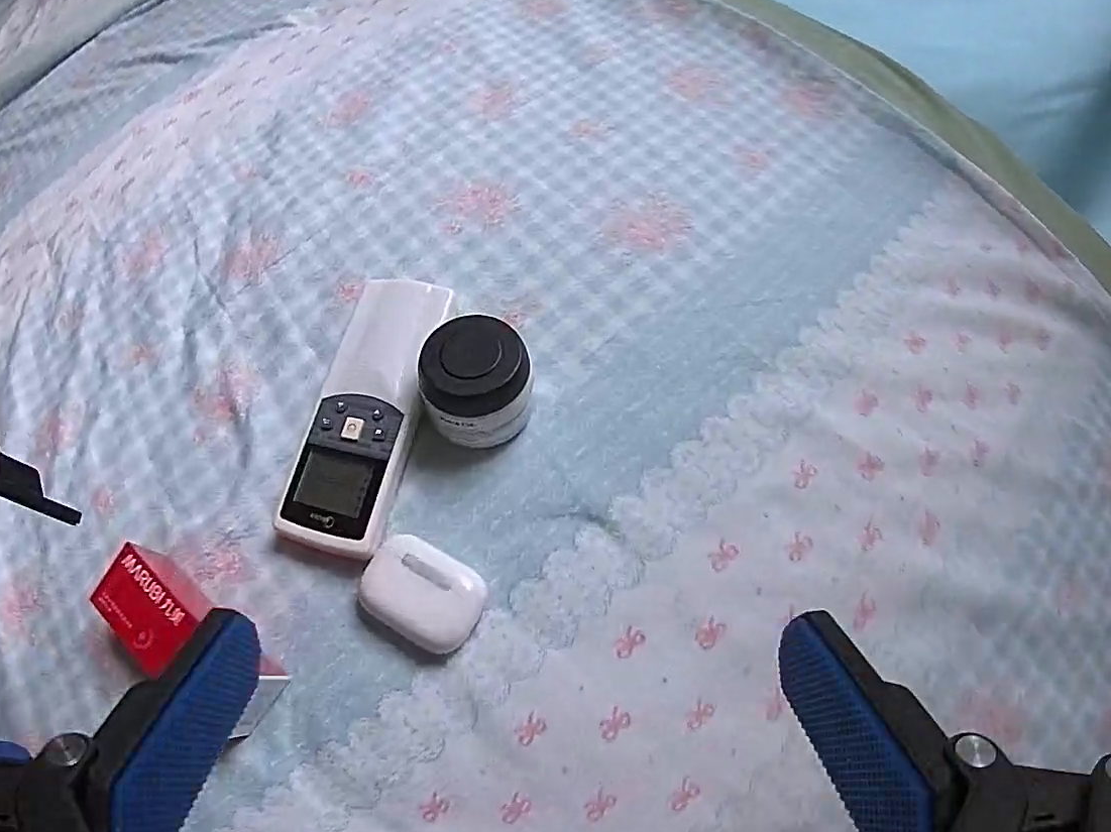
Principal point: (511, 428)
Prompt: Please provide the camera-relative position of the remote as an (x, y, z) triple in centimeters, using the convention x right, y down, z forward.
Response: (-8.2, -1.0, 30.6)

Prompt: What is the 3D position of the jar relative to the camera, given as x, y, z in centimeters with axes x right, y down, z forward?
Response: (-1.8, -2.7, 27.7)

